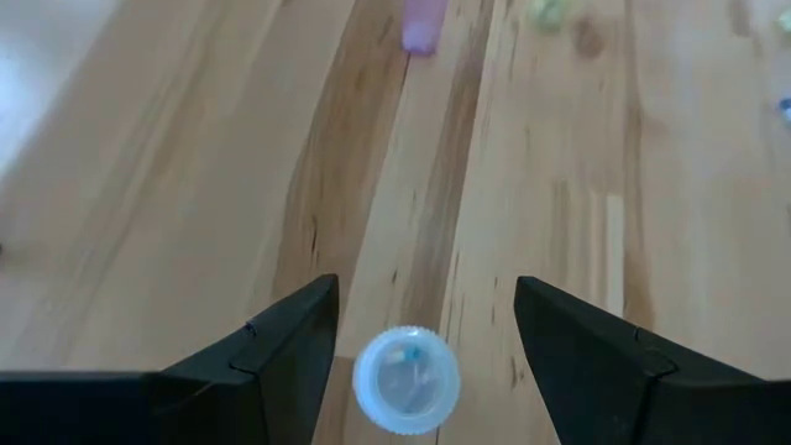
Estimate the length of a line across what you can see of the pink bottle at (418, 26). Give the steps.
True size ≈ 2.3 cm
Edges: (403, 25), (440, 28)
Apparent size = √((440 − 403)² + (28 − 25)²) = 37 px
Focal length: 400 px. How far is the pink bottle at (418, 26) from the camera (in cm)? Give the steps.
Depth = focal length × true size ÷ apparent size = 400 × 2.3 ÷ 37 = 24.9 cm
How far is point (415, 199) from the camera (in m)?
0.21
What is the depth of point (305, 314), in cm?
7.8
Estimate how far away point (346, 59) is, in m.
0.24
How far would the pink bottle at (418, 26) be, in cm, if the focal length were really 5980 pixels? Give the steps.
Depth = focal length × true size ÷ apparent size = 5980 × 2.3 ÷ 37 = 371.7 cm
